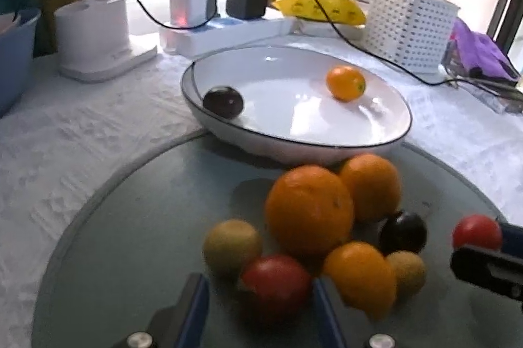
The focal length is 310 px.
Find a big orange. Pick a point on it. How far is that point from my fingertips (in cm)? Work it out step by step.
Where the fingertips would meet: at (256, 288), depth ≈ 13.1 cm
Big orange: at (309, 205), depth ≈ 13.3 cm
Forward = object depth − fingertip depth = 13.3 − 13.1 = 0.2 cm
Right of the fingertips ≈ 2.3 cm
Down from the fingertips ≈ -3.6 cm
Total distance = √(forward² + right² + down²) = √(0.2² + 2.3² + (-3.6)²) = 4.3 cm
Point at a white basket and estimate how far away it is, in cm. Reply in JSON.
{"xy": [410, 27], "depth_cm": 30.2}
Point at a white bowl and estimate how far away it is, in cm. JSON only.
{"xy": [291, 122], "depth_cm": 22.6}
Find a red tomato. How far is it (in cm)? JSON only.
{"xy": [475, 230], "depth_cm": 12.6}
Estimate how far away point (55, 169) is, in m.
0.178
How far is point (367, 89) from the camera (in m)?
0.255
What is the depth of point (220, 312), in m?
0.132
